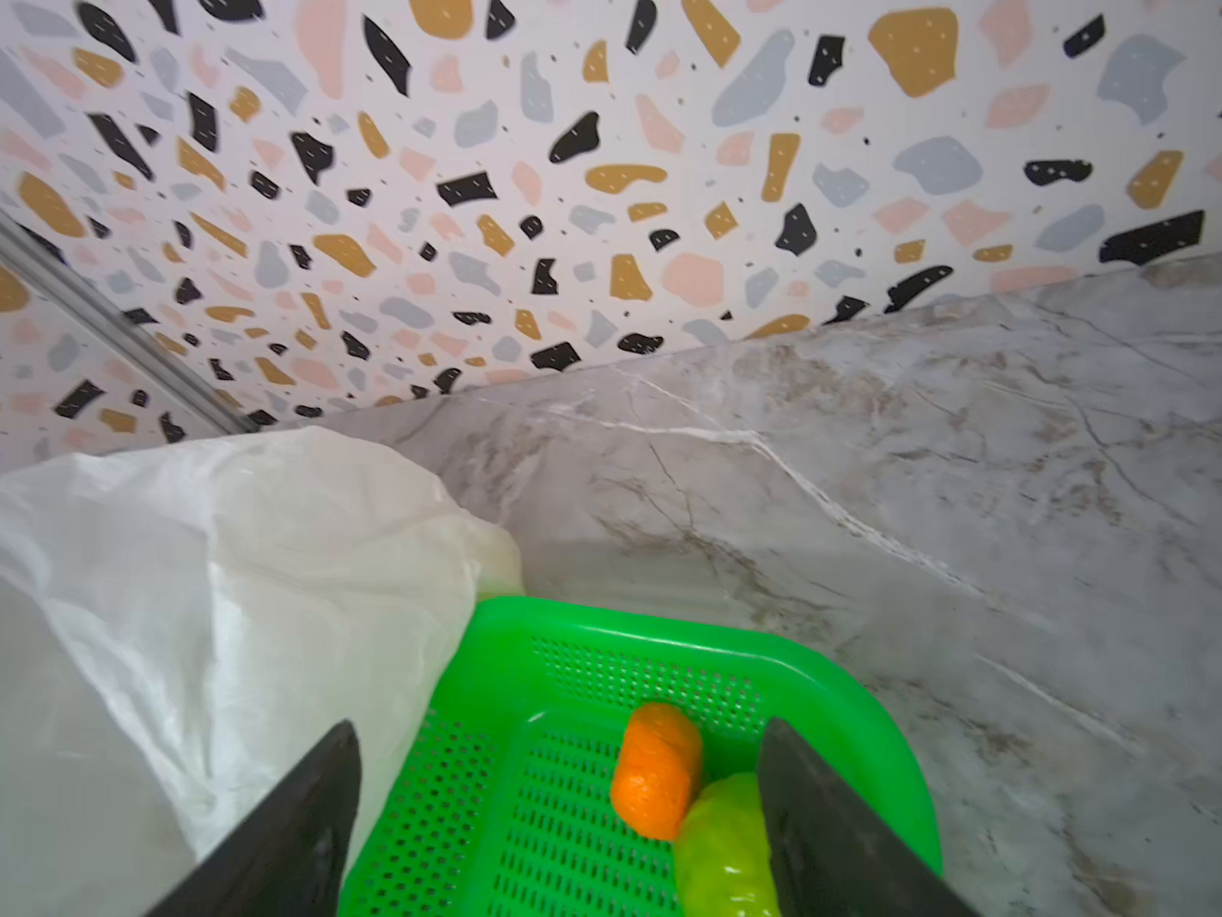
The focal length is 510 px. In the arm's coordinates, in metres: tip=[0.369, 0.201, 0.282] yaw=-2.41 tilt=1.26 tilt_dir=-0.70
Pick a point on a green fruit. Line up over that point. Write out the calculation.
Green fruit: at (720, 851)
Where the gripper would land: (734, 880)
Offset right in the picture: about -0.004 m
Offset up in the picture: about 0.010 m
Picture right, in the arm's axes = (cos(yaw), sin(yaw)) = (cos(-2.41), sin(-2.41)) = (-0.744, -0.668)
Picture up, in the arm's axes = (-sin(yaw), cos(yaw)) = (0.668, -0.744)
Move = offset right * picture right + offset up * picture up = -0.004 * (-0.744, -0.668) + 0.010 * (0.668, -0.744) = (0.010, -0.005) m
New position = tip + move = (0.369, 0.201) + (0.010, -0.005) = (0.379, 0.196) m
Length of the move = sqrt(0.010^2 + (-0.005)^2) = 0.011 m
Lined up before moving (within 0.02 m)? 0.011 < 0.02, so yes
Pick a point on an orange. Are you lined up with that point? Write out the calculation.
Orange: at (659, 766)
Where the gripper would land: (734, 880)
Offset right in the picture: about -0.030 m
Offset up in the picture: about 0.047 m
Picture right, in the arm's axes = (cos(yaw), sin(yaw)) = (cos(-2.41), sin(-2.41)) = (-0.744, -0.668)
Picture up, in the arm's axes = (-sin(yaw), cos(yaw)) = (0.668, -0.744)
Move = offset right * picture right + offset up * picture up = -0.030 * (-0.744, -0.668) + 0.047 * (0.668, -0.744) = (0.054, -0.015) m
New position = tip + move = (0.369, 0.201) + (0.054, -0.015) = (0.423, 0.186) m
Length of the move = sqrt(0.054^2 + (-0.015)^2) = 0.056 m
Lined up (within 0.02 m)? 0.056 >= 0.02, so no
